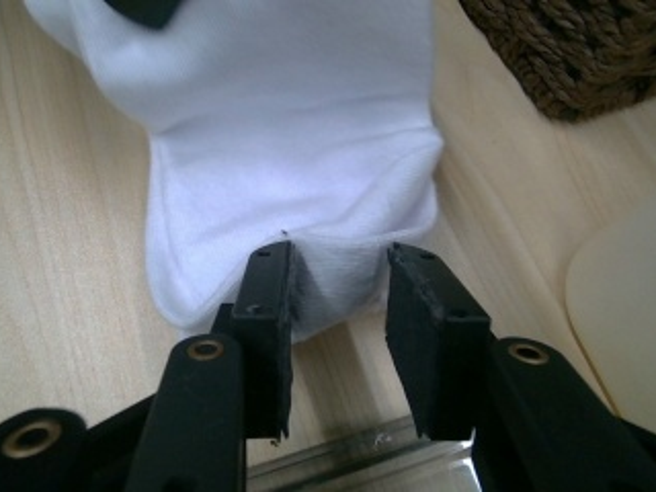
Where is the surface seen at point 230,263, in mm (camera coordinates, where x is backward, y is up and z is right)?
(-104, -4, -23)

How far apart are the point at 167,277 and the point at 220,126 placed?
0.04 m

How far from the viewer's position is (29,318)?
124 mm

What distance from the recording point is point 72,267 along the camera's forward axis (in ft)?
0.43

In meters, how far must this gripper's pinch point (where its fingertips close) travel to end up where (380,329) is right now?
0.03

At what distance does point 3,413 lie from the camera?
114mm

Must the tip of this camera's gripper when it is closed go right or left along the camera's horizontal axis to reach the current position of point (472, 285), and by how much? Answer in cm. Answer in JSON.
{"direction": "right", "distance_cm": 4.3}

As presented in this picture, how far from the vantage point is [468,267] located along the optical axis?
0.14 metres

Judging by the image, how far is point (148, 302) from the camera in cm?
12.9

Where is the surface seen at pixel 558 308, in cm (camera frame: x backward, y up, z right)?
(-13.8, -1.9, 6.9)

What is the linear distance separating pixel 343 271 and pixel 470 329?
35 millimetres

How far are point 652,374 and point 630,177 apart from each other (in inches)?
3.07

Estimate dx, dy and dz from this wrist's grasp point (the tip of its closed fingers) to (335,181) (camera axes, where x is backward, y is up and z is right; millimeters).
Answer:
(-6, 24, 1)

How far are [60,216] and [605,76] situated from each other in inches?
6.94

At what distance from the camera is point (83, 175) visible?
14.4 cm

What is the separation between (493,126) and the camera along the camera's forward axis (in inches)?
6.45

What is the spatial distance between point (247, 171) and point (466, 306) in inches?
2.79

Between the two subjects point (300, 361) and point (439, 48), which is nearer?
point (300, 361)

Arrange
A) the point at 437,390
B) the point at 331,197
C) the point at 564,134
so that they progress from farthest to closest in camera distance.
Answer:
the point at 564,134, the point at 331,197, the point at 437,390

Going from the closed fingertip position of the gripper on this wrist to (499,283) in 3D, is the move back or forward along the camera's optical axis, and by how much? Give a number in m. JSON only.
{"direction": "forward", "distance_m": 0.027}

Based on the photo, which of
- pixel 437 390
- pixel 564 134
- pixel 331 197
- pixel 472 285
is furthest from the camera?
pixel 564 134

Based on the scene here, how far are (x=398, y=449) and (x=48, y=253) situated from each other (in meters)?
0.12

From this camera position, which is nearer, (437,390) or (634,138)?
(437,390)

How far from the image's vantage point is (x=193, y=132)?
0.11m

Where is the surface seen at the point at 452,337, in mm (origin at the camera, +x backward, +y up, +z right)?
(-69, -14, 19)

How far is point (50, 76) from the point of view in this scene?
159 millimetres

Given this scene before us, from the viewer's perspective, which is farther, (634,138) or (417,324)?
(634,138)
